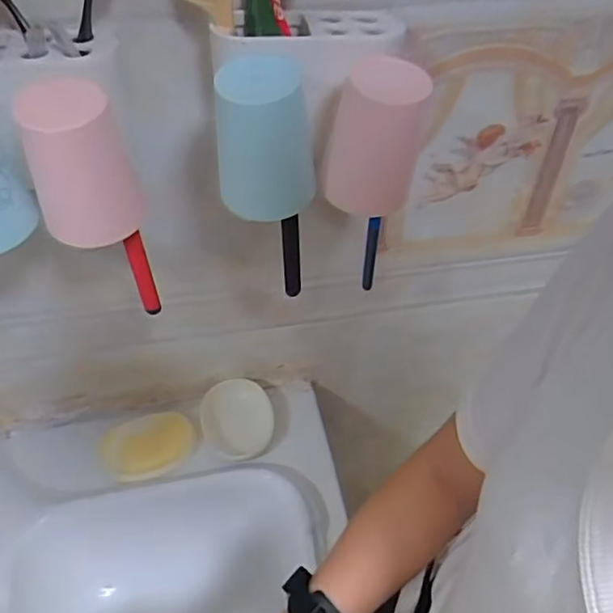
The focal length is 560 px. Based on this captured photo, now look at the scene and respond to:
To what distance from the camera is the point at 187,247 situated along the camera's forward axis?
0.609m

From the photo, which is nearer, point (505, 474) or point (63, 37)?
point (505, 474)

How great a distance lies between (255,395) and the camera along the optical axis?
77.0 centimetres

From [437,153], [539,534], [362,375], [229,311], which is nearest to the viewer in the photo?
[539,534]

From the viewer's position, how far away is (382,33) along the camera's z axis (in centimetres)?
45.8

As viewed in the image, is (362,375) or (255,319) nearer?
(255,319)

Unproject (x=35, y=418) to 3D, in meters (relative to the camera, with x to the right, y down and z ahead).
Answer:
(-0.371, 0.153, 0.762)

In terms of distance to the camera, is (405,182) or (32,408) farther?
(32,408)

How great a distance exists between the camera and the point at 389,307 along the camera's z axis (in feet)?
2.450

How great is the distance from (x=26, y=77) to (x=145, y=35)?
11.5 cm

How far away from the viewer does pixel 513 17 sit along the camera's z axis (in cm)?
53.1

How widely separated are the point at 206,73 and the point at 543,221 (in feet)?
1.450

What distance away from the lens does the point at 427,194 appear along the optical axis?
0.635 m

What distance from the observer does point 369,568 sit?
1.358 ft

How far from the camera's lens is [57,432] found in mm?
755

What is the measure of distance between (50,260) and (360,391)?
1.557ft

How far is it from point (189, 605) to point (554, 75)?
704 millimetres

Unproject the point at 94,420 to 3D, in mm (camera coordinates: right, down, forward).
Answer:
(-291, 156, 765)

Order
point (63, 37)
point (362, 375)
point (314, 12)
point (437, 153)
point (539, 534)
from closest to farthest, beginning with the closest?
point (539, 534) → point (63, 37) → point (314, 12) → point (437, 153) → point (362, 375)

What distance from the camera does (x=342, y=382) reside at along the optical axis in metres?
0.832

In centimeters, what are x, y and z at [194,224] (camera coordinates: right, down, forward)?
(-11.7, -8.6, 58.1)

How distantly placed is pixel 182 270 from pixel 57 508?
0.308 meters

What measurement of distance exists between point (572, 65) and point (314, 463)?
0.535m
